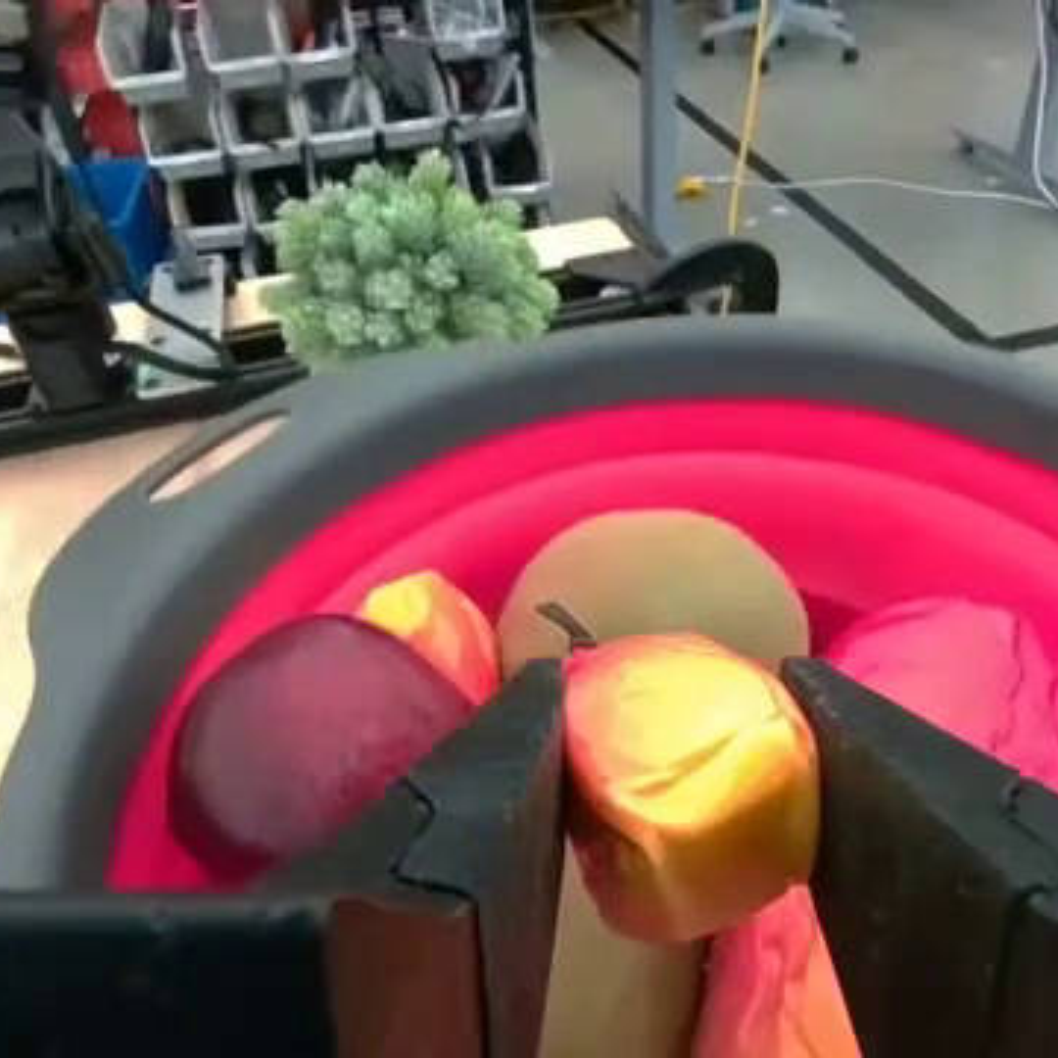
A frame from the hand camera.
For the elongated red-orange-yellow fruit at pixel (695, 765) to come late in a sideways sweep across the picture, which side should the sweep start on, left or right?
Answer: left
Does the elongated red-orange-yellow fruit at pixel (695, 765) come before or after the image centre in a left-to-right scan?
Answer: after
